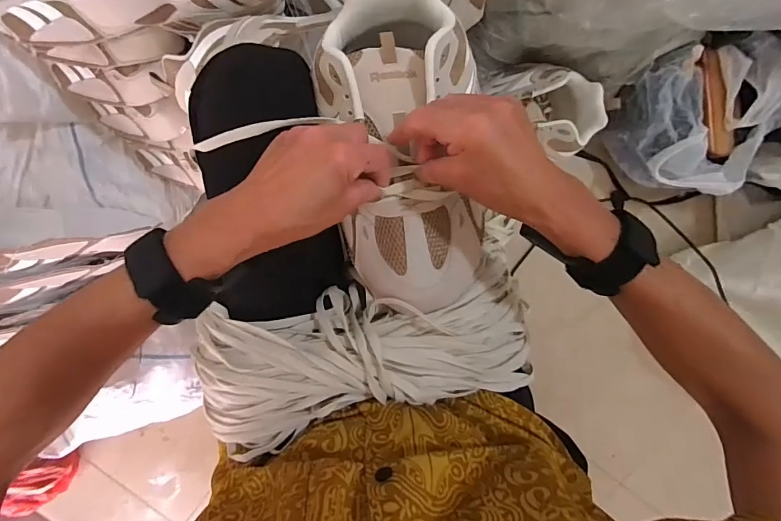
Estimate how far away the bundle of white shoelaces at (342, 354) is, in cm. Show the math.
Edge pixels: (201, 386), (526, 335)
Actual size ≈ 28.3 cm
Apparent size = sqrt((526 - 201)^2 + (386 - 335)^2) = 329 px
Focal length ≈ 410 px
Depth = focal length * actual size / apparent size = 410 * 28.3 / 329 = 35.3 cm
